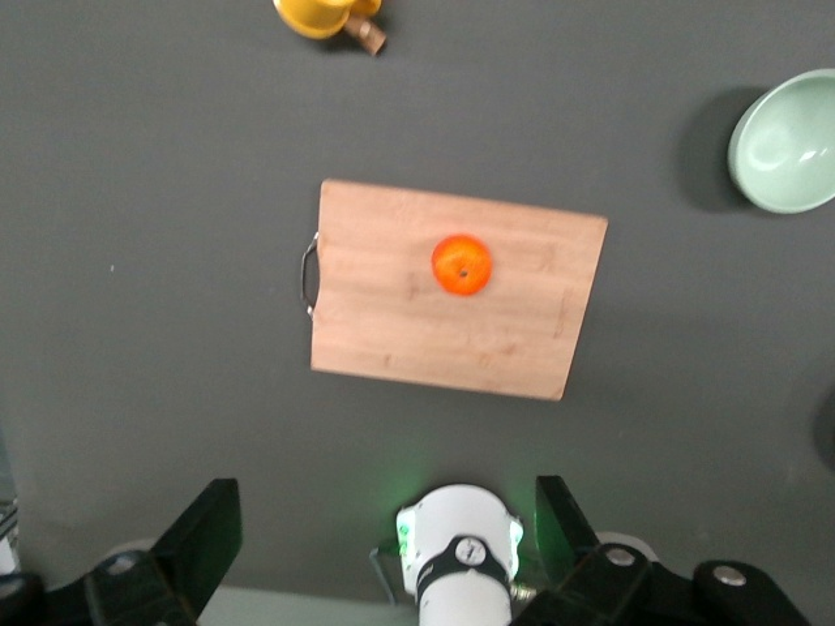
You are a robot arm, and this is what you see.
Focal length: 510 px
<question>Is the orange at (462,264) on the left or right of the gripper as seen in the photo? Reply in plain English.</question>
<answer>The side of the gripper that the orange at (462,264) is on is the right.</answer>
<question>How far ahead of the fingertips, along the approach axis, is the orange at (462,264) (millimetres)? Reply in plain English.</question>
<answer>Looking down the gripper's axis, the fingertips are behind the orange at (462,264) by 387 mm.</answer>
